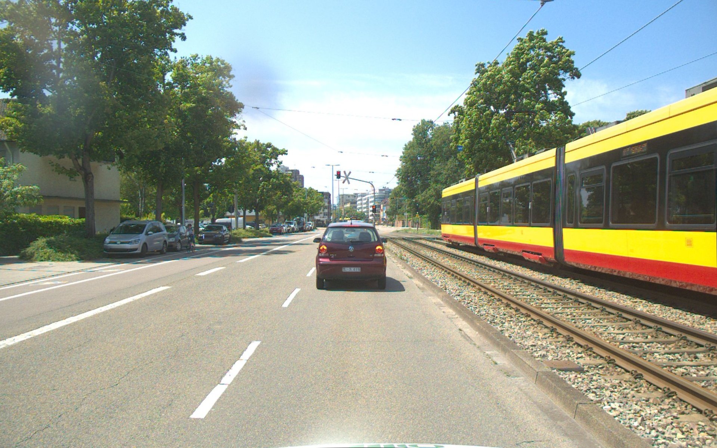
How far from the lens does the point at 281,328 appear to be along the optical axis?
8.63 m

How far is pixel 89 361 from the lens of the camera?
6.58 meters

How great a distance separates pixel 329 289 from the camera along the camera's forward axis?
13492 mm

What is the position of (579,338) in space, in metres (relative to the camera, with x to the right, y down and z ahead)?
(2.80, 1.47, 7.84)

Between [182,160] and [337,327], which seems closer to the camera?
[337,327]

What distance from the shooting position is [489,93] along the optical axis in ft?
168

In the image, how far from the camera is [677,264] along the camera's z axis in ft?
33.5

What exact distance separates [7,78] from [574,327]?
28.5 m

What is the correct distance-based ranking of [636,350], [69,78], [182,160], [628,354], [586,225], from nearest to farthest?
[628,354] < [636,350] < [586,225] < [69,78] < [182,160]

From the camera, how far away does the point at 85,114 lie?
94.1ft

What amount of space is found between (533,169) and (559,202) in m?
2.91

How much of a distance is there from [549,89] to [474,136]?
24.0ft

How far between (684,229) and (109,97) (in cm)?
2588

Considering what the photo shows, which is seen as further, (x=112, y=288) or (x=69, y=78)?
(x=69, y=78)

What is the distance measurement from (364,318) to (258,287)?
5099 mm

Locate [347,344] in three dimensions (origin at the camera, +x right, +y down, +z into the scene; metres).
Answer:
(-0.20, 1.47, 7.48)

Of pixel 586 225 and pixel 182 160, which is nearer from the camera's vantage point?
pixel 586 225

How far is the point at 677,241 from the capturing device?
1016 centimetres

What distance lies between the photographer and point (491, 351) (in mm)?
7255

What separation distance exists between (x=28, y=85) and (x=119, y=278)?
1592 cm

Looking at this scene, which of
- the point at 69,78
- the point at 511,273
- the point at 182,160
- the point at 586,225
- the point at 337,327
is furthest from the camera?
the point at 182,160

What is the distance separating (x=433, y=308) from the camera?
34.9 feet

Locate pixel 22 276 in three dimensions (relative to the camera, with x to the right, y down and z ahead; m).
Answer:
(-11.34, 1.77, 19.97)
